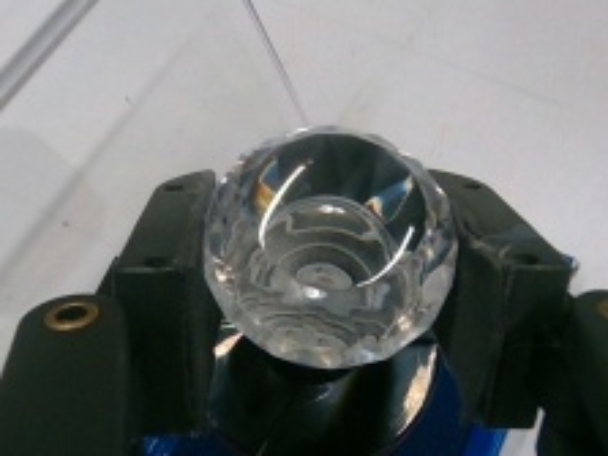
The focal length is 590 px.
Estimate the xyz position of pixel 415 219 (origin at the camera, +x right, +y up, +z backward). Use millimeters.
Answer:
(18, 1, -99)

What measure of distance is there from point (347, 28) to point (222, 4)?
5.2cm

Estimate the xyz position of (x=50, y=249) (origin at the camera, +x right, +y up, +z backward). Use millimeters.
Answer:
(-83, -7, -191)

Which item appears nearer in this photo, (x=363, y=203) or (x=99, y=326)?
(x=99, y=326)

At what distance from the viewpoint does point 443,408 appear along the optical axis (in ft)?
0.501

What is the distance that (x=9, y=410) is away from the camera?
5.8 centimetres

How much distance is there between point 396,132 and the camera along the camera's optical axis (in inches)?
8.29

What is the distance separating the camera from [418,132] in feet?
0.691

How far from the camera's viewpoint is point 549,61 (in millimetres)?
225

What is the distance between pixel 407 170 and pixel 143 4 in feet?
0.591

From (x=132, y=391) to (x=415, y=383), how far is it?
0.212 feet

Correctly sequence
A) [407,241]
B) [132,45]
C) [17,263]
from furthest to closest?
[132,45]
[17,263]
[407,241]

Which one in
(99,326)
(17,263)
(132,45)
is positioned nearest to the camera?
(99,326)

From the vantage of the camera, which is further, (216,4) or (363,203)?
(216,4)

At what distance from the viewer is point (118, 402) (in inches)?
2.38

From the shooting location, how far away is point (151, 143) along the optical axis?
21.0 centimetres

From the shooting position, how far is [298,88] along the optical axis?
8.67 inches

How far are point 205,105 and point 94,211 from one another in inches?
2.21

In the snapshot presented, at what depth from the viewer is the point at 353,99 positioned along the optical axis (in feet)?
0.714

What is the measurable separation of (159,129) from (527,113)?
0.131 metres

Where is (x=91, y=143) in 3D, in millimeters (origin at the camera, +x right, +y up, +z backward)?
(-76, 30, -210)

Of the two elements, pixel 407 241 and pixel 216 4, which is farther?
pixel 216 4

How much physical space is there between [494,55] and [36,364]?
206mm
